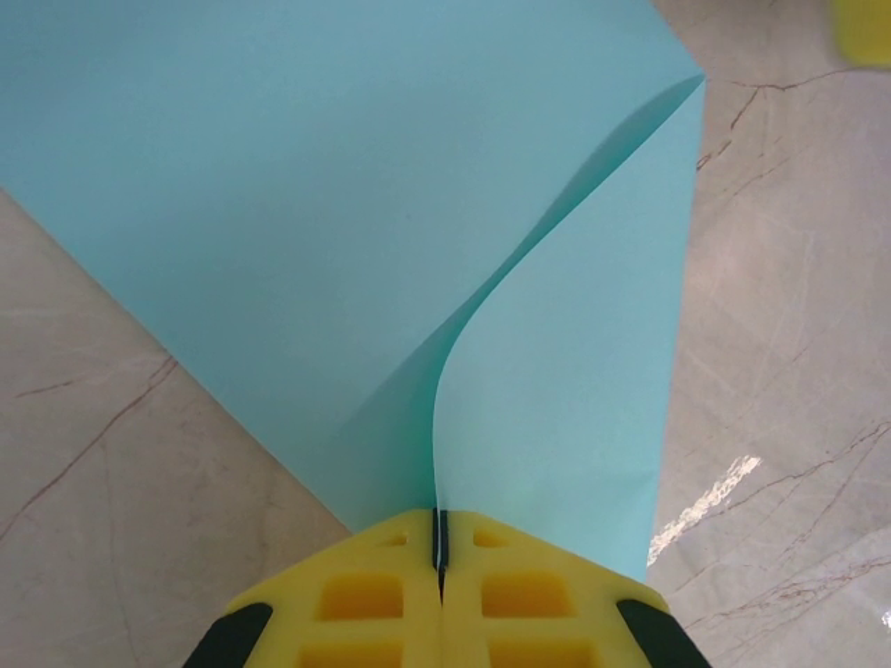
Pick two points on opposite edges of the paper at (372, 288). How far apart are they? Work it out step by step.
Physical size ≈ 9.6 cm
Opposite edges: (106, 288), (678, 288)
Size in the image = 678 − 106 = 572 px
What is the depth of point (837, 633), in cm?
13.3
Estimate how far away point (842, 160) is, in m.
0.11
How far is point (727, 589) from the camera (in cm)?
12.0
